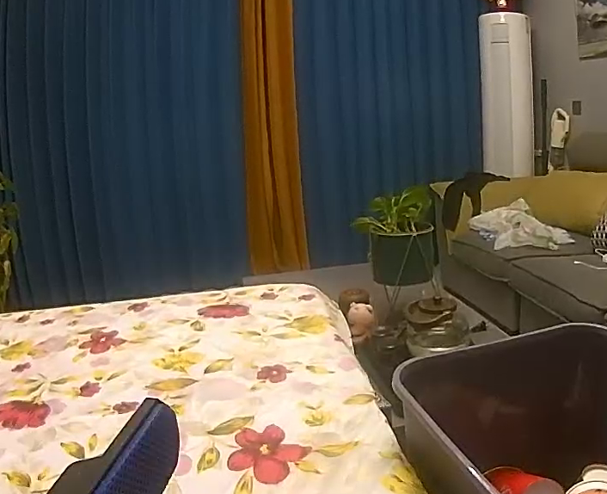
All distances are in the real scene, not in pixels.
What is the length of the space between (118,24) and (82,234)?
133.2cm

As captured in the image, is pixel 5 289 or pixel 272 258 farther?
pixel 272 258

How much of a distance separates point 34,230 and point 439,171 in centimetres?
271.7

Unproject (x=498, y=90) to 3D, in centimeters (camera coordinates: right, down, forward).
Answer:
(124.3, -103.4, 320.6)

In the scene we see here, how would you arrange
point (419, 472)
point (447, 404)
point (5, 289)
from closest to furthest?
point (419, 472), point (447, 404), point (5, 289)

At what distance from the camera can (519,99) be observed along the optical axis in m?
3.151

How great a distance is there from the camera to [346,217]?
3.448 metres

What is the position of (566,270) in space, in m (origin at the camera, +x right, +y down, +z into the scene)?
(1.034, 0.092, 1.925)

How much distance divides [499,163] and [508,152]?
0.107 m

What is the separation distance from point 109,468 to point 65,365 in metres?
0.607

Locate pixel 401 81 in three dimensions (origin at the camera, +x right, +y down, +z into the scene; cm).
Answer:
(61.7, -109.2, 334.0)

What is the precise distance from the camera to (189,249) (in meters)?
3.341

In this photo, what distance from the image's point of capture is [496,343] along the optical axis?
456 mm

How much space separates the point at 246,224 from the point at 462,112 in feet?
5.339

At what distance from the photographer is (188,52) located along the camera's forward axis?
3.135 m

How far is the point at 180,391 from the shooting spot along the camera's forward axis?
1.784 ft

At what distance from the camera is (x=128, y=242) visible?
327.4 centimetres

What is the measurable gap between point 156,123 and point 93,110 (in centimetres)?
42.7

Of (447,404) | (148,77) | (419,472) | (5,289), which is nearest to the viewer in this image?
(419,472)

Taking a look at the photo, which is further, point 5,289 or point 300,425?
point 5,289

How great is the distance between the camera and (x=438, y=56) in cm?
333.7

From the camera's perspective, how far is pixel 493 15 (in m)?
3.101

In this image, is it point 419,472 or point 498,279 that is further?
point 498,279
